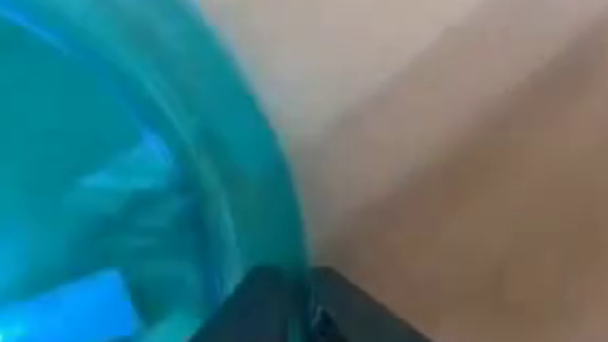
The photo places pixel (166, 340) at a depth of 12 cm.
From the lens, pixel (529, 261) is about 11 cm away.
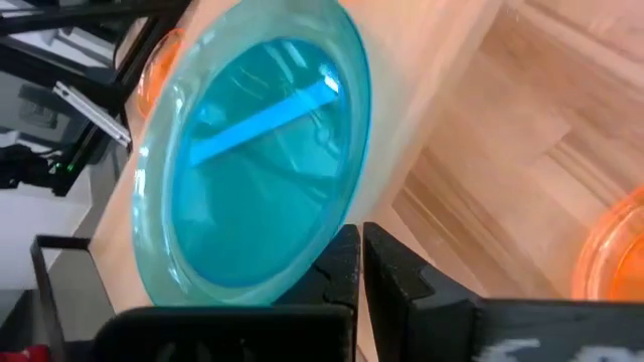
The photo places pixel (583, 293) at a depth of 19 cm.
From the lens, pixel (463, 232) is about 23 cm away.
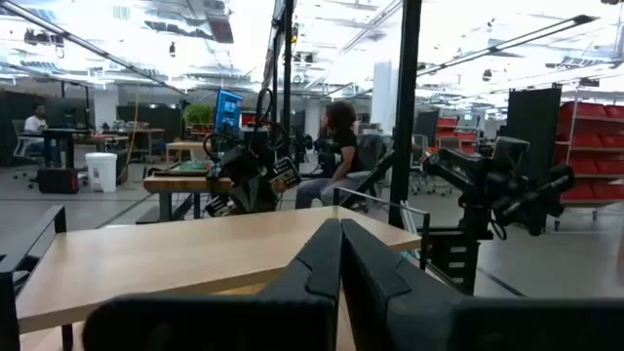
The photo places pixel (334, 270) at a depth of 7 cm.
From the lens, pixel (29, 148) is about 514 cm away.
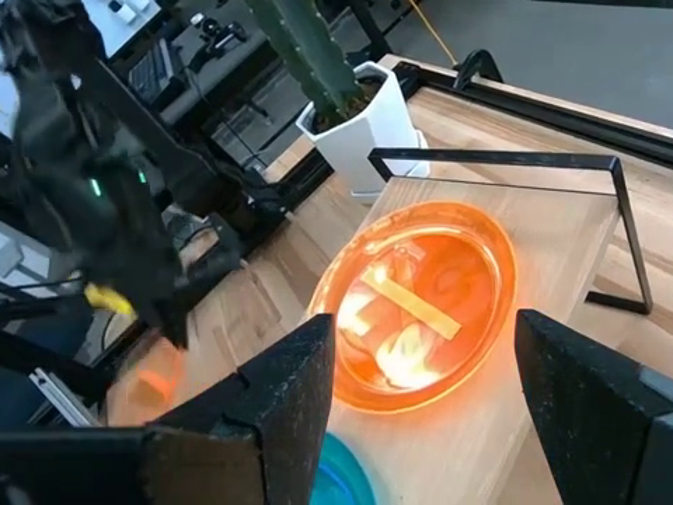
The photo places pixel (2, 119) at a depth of 282 cm.
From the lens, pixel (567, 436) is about 8 cm away.
